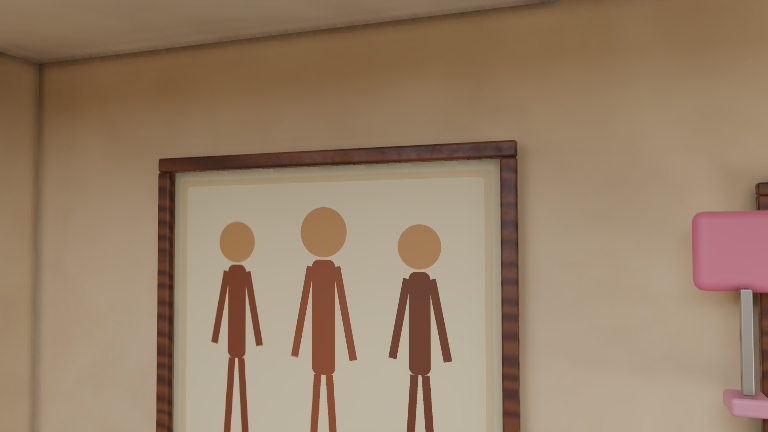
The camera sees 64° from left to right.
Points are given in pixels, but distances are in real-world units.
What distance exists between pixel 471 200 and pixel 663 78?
57.6 centimetres

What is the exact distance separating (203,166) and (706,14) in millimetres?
1468

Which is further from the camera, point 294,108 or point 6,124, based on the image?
point 6,124

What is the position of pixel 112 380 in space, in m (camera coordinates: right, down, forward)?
(-0.925, 0.560, 2.112)

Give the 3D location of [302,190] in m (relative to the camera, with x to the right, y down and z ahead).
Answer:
(-0.245, -0.077, 1.863)

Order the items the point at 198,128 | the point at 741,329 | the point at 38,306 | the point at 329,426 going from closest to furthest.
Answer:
1. the point at 741,329
2. the point at 329,426
3. the point at 198,128
4. the point at 38,306

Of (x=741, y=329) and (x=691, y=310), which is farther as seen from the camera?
(x=691, y=310)

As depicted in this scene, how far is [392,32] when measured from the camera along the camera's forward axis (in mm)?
1822

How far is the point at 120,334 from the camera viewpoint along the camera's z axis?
2108mm

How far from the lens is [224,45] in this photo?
2.009 m

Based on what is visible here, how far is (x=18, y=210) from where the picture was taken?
2.173 meters

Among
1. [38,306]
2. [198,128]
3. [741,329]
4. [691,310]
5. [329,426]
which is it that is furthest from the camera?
[38,306]

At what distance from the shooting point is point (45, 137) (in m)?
2.243

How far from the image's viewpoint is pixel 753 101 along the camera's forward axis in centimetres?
151.3

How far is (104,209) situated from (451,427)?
137.6 cm

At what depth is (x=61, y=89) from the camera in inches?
87.63

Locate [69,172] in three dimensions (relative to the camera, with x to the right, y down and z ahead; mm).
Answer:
(-1117, -154, 2202)

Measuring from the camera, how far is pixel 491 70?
1724mm

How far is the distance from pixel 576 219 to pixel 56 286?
178.3 cm

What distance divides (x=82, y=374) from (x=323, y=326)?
957 millimetres

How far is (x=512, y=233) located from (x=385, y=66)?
62.3 centimetres

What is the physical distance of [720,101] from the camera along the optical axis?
1536mm
